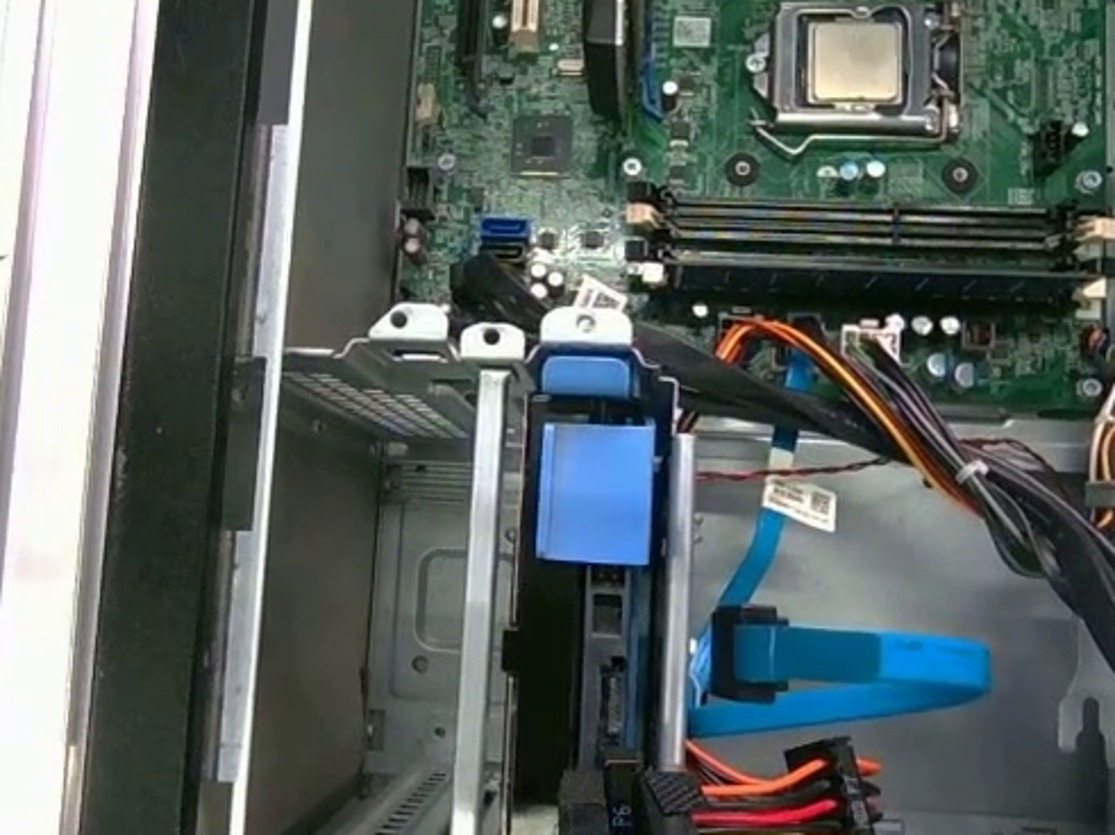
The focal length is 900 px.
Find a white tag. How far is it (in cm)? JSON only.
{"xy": [807, 502], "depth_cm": 26.6}
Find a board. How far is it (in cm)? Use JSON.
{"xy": [1034, 26], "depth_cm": 31.6}
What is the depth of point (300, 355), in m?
0.176
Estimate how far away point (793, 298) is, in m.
0.307
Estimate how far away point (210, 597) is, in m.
0.159
